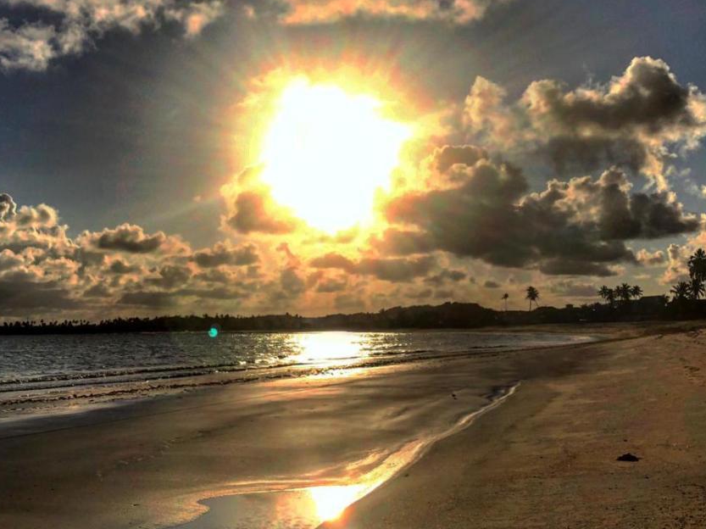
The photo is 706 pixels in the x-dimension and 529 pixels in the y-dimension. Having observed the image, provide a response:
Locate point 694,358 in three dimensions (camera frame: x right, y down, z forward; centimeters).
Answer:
(1750, 481, 3620)

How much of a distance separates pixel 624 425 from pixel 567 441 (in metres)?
2.01

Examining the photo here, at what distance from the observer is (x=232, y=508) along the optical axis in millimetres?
10677

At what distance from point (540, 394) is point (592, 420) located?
919 cm

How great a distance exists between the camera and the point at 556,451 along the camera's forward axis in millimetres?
13225

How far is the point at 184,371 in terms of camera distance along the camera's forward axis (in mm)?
53334

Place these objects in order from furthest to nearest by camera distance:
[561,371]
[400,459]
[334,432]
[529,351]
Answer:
1. [529,351]
2. [561,371]
3. [334,432]
4. [400,459]

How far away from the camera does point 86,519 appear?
9747 mm

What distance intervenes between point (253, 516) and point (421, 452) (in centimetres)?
586

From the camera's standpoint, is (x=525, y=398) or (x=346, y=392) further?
(x=346, y=392)

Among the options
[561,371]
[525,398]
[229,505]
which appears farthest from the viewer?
[561,371]

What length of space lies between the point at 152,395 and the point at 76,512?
22.6m

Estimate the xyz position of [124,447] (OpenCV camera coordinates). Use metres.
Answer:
(-5.87, 4.68, 16.23)

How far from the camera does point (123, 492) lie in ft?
38.0

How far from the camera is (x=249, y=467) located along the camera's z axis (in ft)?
45.9

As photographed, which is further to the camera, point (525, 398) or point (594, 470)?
point (525, 398)

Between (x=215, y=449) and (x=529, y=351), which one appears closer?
(x=215, y=449)

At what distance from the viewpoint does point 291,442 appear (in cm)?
1717

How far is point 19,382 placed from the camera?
44521 millimetres

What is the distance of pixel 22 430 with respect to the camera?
19720mm

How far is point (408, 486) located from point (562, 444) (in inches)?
167

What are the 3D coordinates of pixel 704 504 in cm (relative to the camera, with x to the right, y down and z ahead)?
(407, 281, 830)

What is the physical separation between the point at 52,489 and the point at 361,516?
6113mm
